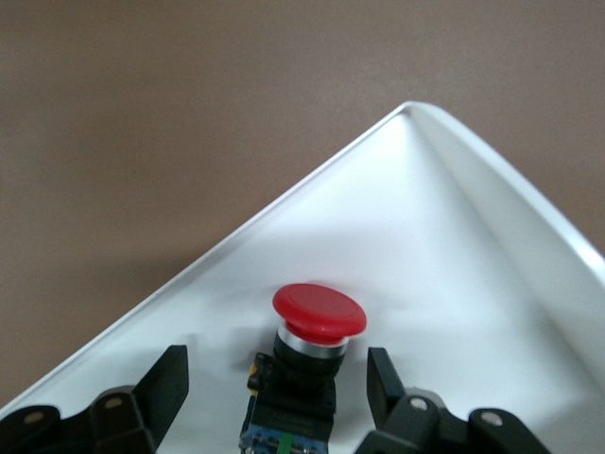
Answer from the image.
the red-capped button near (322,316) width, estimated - 3.7 centimetres.
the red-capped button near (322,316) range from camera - 14.0 centimetres.
